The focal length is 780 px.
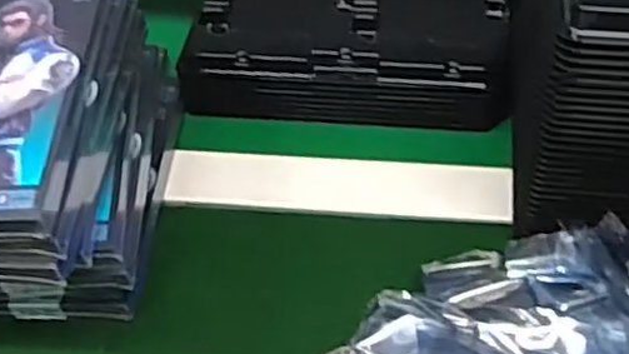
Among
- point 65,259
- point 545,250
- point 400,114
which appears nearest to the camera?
point 65,259

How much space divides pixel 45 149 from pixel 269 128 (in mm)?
273

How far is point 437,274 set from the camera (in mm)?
429

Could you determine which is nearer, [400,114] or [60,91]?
[60,91]

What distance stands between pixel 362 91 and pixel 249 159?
8.5cm

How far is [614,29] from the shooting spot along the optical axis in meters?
0.322

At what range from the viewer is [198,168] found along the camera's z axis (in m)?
0.504

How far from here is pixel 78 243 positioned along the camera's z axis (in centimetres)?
36.6

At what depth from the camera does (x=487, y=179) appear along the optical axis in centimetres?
46.5

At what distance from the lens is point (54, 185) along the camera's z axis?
0.341 m

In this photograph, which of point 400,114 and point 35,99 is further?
point 400,114

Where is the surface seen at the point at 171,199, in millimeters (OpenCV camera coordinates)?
(-87, 13, 485)

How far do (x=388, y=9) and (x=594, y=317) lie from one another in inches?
9.73

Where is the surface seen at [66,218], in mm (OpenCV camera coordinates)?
(-108, 17, 350)

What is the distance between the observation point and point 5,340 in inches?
17.17

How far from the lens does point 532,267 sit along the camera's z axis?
0.416 m

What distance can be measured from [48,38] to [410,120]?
0.773ft

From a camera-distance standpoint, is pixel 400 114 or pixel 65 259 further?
pixel 400 114

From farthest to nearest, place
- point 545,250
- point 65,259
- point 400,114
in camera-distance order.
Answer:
point 400,114, point 545,250, point 65,259

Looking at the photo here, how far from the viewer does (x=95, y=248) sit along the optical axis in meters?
0.392

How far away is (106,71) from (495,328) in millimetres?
235

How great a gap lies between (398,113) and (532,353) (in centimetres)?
19.3

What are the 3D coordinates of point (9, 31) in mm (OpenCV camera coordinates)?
(-152, -73, 391)
